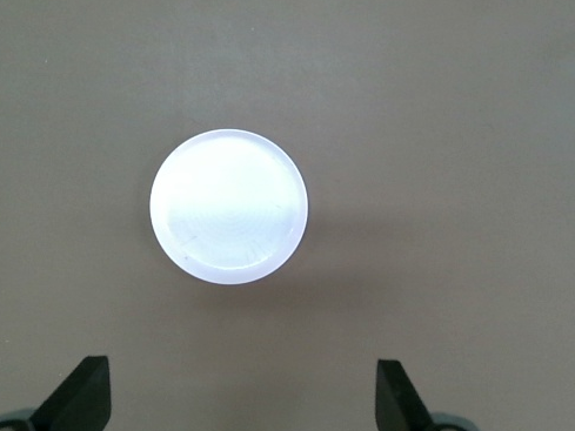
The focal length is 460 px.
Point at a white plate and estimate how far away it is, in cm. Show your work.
Position in the image: (228, 206)
Edges: (149, 206), (307, 206)
Apparent span = 307 - 149 = 158 px
Actual span ≈ 18.6 cm
Depth = focal length · actual span / apparent span = 460 · 18.6 / 158 = 54.2 cm
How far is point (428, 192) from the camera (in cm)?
55.9
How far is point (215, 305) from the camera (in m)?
0.571
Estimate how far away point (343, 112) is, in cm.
54.2
